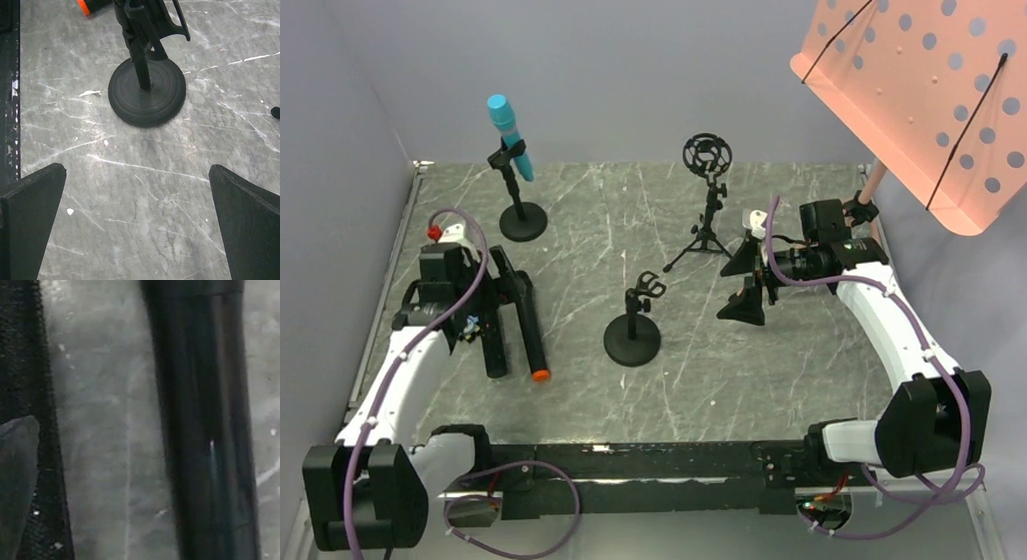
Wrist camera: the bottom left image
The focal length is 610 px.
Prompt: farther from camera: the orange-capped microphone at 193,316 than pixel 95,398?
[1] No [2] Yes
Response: 1

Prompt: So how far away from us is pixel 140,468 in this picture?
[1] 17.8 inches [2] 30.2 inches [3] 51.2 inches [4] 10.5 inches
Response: 4

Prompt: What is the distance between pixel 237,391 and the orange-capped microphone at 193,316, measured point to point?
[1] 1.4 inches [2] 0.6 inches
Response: 1

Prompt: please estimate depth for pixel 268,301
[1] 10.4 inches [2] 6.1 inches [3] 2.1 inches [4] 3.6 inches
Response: 1

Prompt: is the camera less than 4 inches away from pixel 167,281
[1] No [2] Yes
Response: 1

